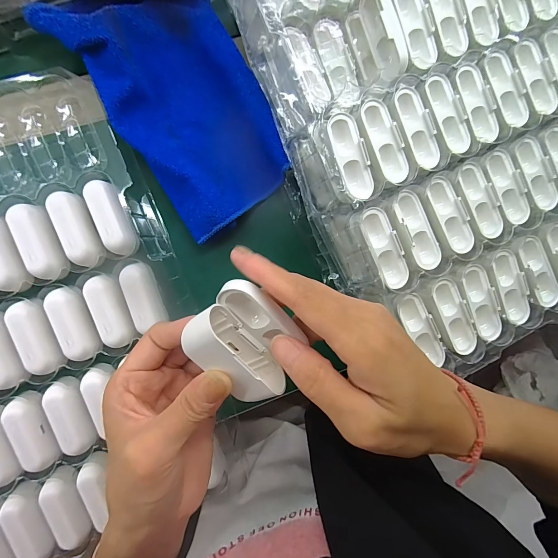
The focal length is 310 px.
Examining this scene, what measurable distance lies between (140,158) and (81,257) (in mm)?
102

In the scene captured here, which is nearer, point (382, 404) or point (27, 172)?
point (382, 404)

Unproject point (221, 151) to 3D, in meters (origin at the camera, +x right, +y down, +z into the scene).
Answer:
(-0.053, -0.116, 0.285)

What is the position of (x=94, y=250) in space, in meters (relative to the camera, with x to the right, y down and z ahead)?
(-0.154, -0.024, 0.262)

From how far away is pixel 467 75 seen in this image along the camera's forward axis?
26.0 cm

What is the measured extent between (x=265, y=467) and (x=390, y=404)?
226 mm

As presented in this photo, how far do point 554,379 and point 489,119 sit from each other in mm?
1108

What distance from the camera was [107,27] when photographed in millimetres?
239

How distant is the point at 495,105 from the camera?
259mm

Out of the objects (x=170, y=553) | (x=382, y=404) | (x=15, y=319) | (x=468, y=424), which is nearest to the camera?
(x=382, y=404)

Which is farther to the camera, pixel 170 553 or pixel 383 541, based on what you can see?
pixel 170 553

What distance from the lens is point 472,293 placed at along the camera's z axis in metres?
0.268

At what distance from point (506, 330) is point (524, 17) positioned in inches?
10.46

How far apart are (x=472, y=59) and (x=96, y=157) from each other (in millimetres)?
332

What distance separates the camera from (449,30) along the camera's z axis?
10.11 inches

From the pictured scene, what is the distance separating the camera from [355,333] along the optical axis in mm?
147

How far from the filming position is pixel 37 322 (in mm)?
256

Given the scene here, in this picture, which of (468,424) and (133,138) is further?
(133,138)

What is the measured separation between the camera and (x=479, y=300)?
0.869 ft

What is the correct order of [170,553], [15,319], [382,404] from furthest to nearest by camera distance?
[15,319], [170,553], [382,404]

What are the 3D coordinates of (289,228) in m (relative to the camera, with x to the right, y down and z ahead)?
(0.010, -0.050, 0.313)

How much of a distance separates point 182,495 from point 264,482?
0.134 m

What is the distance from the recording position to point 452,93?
0.256 m
